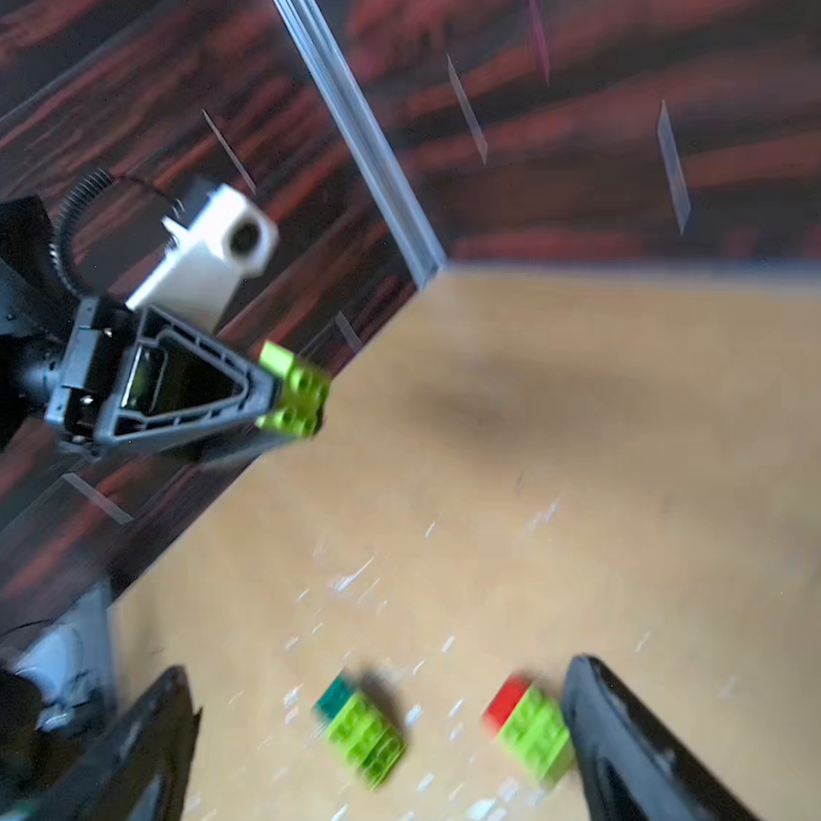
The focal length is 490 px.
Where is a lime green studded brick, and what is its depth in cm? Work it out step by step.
Pixel: (359, 732)
Opposite edges: (345, 757), (387, 721)
Apparent span = √((387 - 345)² + (757 - 721)²) = 55 px
True span ≈ 3.7 cm
Distance = focal length · true span / apparent span = 490 · 3.7 / 55 = 33.0 cm
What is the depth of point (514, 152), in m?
0.602
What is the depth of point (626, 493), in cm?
39.2
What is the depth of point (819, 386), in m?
0.369
